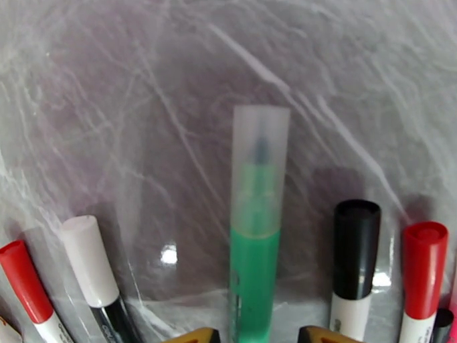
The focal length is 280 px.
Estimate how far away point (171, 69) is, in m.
0.07
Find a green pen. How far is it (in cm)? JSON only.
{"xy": [254, 284], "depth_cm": 8.3}
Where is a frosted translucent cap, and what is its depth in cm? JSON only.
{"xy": [260, 170], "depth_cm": 7.4}
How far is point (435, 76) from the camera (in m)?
0.08
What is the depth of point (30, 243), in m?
0.09
